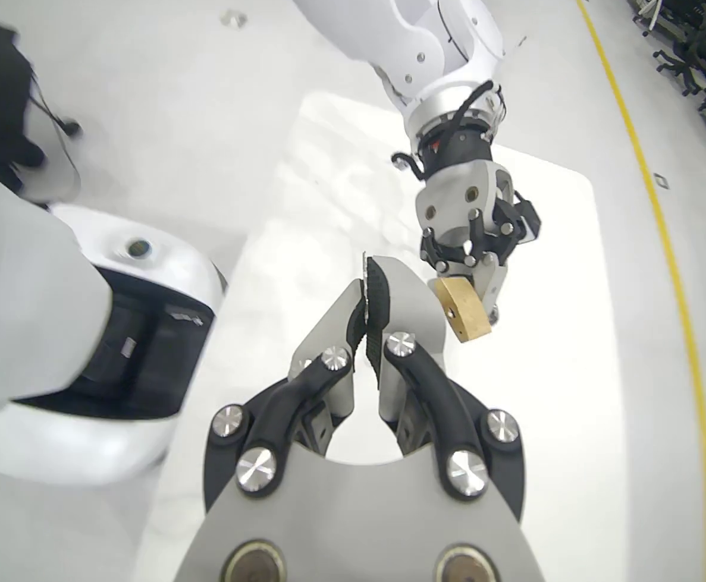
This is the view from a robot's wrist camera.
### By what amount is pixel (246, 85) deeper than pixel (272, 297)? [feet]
3.8

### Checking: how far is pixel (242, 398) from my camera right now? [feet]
1.1

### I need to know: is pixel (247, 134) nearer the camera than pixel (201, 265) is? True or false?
false

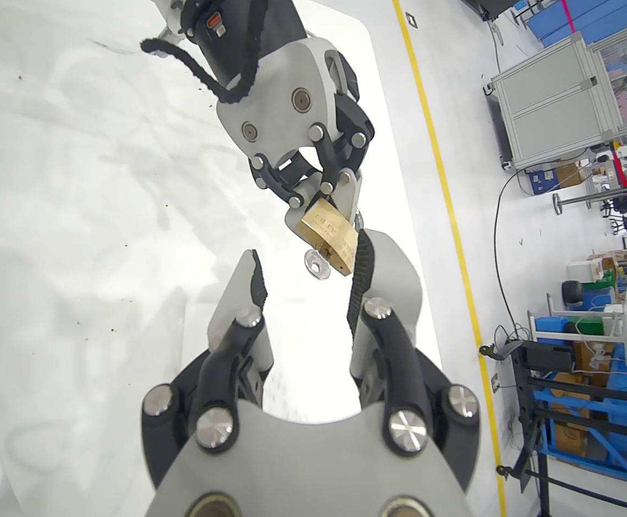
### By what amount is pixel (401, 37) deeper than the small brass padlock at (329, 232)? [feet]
5.8

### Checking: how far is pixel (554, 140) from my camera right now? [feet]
7.6

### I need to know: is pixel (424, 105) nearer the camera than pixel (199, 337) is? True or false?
false

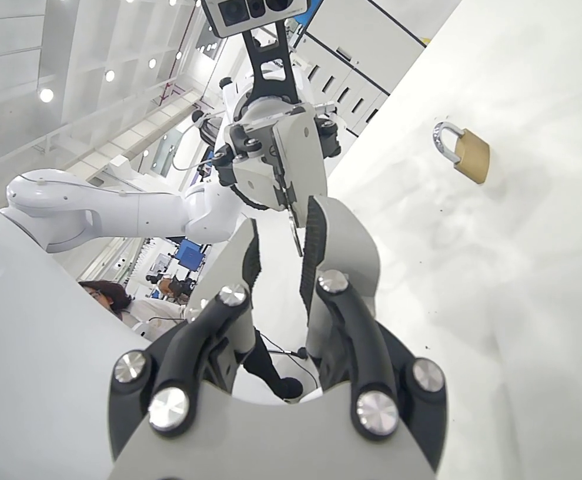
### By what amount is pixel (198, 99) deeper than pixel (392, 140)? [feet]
18.6

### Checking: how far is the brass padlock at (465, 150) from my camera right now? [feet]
0.9

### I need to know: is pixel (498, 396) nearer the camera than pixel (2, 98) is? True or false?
true

